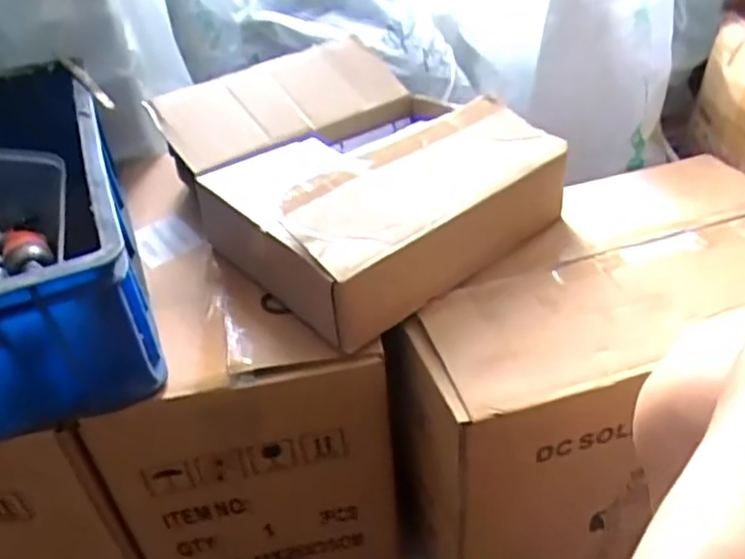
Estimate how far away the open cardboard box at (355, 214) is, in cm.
73.8
